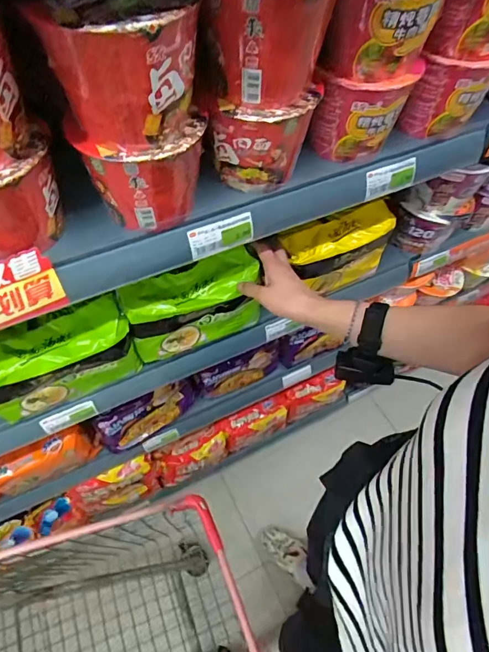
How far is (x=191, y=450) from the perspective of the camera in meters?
1.061

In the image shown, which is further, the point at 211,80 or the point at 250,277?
the point at 250,277

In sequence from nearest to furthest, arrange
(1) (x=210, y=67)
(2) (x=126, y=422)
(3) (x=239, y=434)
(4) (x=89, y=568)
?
(1) (x=210, y=67) → (2) (x=126, y=422) → (4) (x=89, y=568) → (3) (x=239, y=434)

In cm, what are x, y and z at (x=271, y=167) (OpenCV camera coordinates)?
(3.0, -17.7, 46.1)

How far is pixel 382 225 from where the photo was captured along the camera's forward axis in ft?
2.236

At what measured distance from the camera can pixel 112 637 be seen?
2.526 feet

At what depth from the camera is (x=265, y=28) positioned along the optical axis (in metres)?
0.342

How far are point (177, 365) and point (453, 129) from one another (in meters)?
0.533

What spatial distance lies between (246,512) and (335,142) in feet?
4.183

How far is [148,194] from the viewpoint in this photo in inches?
16.01

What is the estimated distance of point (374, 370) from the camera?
515mm

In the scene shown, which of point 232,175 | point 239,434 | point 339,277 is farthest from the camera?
point 239,434

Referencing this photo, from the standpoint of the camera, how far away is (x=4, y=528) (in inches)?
38.32

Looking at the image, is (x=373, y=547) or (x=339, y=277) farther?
(x=339, y=277)

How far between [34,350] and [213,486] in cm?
88.4

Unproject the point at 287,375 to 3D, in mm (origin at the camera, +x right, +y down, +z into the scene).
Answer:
(102, 115, 1011)

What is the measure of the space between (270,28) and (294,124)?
0.091 meters

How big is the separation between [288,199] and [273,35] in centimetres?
17.9

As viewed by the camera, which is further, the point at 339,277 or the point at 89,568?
the point at 89,568

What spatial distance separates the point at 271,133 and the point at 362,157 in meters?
0.164

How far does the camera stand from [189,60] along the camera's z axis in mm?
328

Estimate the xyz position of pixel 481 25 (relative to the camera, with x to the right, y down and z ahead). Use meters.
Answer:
(0.257, -0.325, 0.444)

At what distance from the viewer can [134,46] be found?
282mm
